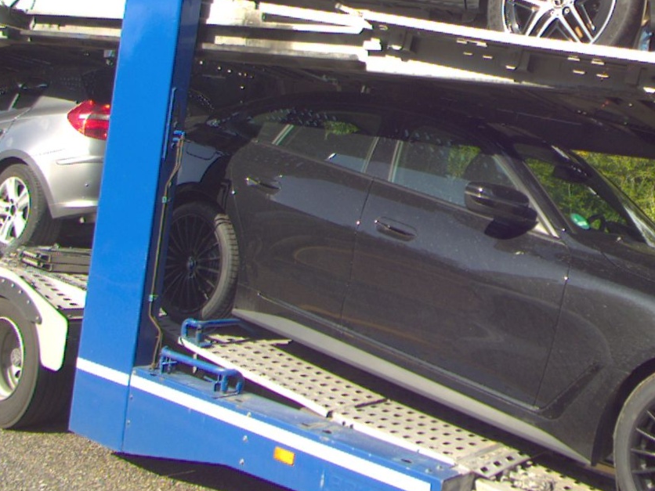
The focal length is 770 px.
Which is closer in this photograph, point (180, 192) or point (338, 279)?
point (338, 279)

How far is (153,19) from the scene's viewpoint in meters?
4.49

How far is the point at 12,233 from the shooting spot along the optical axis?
5684 mm

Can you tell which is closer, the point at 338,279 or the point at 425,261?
the point at 425,261

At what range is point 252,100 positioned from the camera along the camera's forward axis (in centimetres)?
702

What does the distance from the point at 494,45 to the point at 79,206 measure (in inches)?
126

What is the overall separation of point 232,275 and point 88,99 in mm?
1999

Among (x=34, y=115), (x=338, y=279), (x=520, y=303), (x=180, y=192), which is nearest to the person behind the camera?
(x=520, y=303)

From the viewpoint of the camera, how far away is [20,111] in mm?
6830

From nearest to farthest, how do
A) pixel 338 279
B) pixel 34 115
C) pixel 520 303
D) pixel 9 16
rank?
pixel 520 303 → pixel 338 279 → pixel 9 16 → pixel 34 115

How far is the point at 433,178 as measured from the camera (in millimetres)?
3553

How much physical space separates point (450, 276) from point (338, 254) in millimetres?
641

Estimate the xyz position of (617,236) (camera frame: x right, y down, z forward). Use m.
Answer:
(1.14, -0.03, 2.92)

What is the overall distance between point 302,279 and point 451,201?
839mm

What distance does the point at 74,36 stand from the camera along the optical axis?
16.1 ft

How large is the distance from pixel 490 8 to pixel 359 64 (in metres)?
0.63

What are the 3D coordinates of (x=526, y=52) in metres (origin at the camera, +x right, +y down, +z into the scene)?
(0.78, -0.73, 2.95)

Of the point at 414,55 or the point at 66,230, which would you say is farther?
the point at 66,230

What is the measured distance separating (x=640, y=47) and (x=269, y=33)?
6.30 ft

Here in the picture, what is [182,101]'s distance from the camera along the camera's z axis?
3993 mm

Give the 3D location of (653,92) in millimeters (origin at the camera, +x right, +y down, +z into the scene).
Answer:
(1156, -526, 2597)

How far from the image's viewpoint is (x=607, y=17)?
2830 mm

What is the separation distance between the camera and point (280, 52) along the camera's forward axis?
12.4 feet
